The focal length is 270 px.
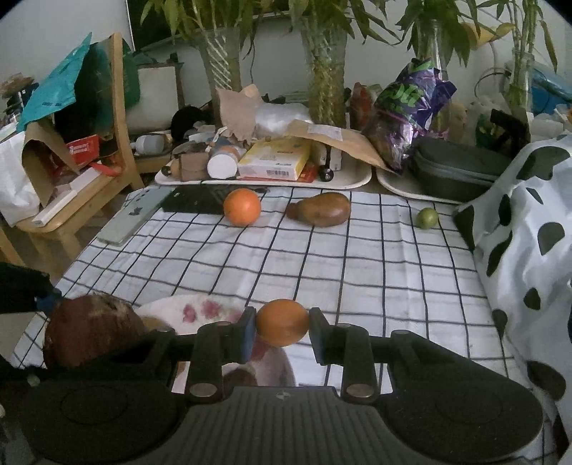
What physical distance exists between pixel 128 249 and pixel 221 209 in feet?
0.530

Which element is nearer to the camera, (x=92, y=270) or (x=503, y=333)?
(x=503, y=333)

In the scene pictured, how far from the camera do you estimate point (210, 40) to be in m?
0.423

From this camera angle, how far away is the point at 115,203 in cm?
92.1

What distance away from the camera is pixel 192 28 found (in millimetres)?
430

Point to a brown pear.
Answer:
[321,209]

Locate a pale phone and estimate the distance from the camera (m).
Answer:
(136, 215), 0.418 m

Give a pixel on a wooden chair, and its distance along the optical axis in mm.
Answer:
[121,119], 708 mm

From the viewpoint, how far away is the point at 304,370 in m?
0.216

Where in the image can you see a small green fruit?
[427, 217]

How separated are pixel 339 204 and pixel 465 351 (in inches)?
9.27

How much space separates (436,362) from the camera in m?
0.065

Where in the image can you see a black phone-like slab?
(200, 202)

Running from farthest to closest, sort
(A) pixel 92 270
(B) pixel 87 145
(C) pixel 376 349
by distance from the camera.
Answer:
(B) pixel 87 145 → (A) pixel 92 270 → (C) pixel 376 349

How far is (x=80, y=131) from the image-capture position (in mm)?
705

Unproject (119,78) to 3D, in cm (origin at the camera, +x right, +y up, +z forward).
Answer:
(-54.2, 56.5, 62.8)

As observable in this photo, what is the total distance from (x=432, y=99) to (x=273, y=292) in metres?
0.405

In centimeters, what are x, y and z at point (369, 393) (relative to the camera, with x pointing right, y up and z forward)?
(2.1, -3.4, 5.5)

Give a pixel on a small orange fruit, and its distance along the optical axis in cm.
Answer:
(282,322), 13.4 cm

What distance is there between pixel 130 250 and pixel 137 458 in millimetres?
389

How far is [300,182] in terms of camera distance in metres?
0.419

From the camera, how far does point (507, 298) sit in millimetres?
213

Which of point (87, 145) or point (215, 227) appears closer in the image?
point (215, 227)
